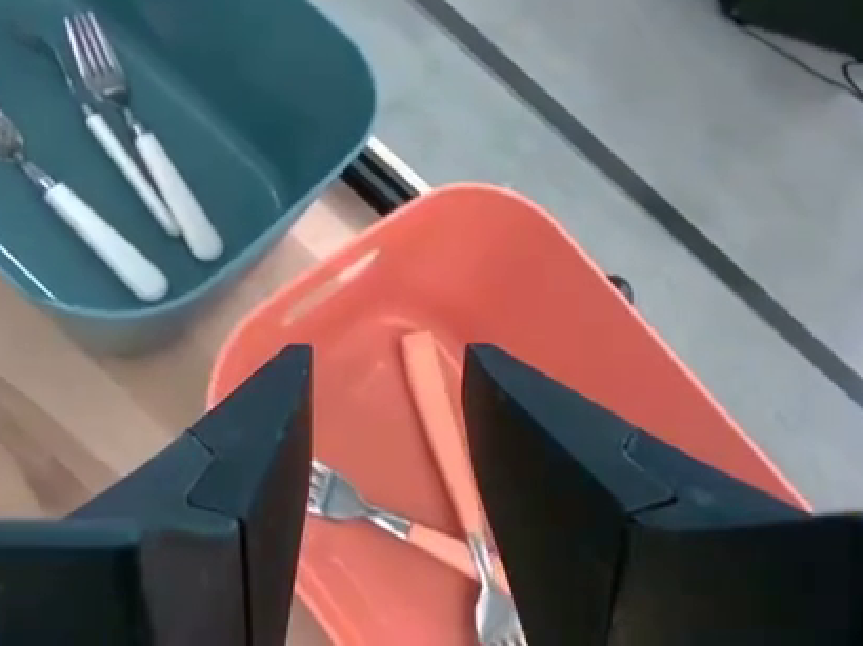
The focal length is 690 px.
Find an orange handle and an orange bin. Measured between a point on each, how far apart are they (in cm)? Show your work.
Orange handle: pixel (434, 402), depth ≈ 38.8 cm
Orange bin: pixel (466, 268), depth ≈ 36.5 cm
Difference in the image plane ≈ 7.7 cm
Depth difference = 38.8 − 36.5 = 2.3 cm
Total distance = √(difference in the image plane² + depth difference²) = √(7.7² + 2.3²) = 8.0 cm
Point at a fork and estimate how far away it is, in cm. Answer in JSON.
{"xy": [93, 49], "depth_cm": 41.5}
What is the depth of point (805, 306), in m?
1.668
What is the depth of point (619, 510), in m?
0.063
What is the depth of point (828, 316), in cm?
167.5
